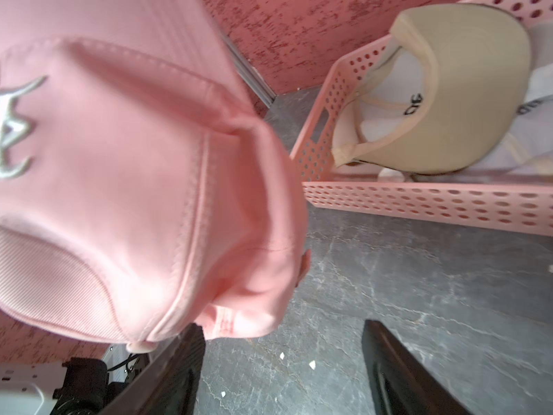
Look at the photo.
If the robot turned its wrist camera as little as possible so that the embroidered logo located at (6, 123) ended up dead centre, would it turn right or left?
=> left
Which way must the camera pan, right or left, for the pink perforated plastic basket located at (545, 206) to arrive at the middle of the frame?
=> right
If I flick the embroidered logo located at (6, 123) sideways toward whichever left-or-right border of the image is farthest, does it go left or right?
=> right
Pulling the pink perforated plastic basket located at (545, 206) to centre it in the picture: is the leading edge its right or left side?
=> left
